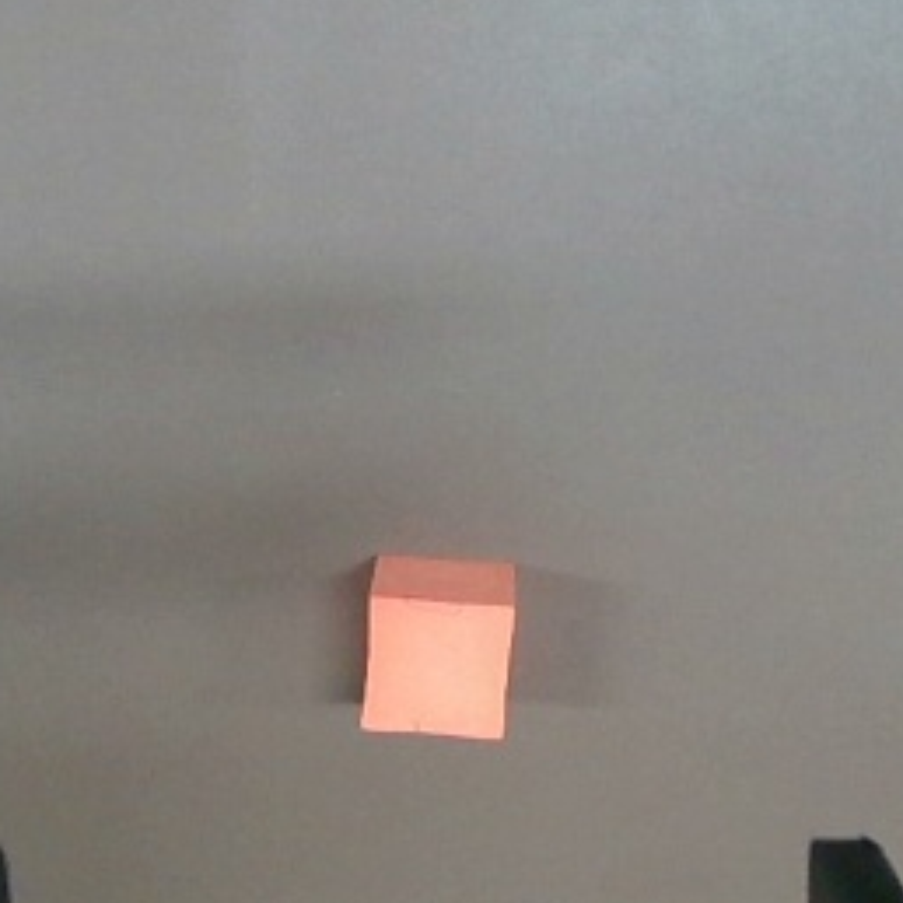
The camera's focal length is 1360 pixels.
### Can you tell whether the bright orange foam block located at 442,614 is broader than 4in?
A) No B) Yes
A) No

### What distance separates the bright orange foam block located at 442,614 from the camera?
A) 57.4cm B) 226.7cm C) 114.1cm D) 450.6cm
A) 57.4cm

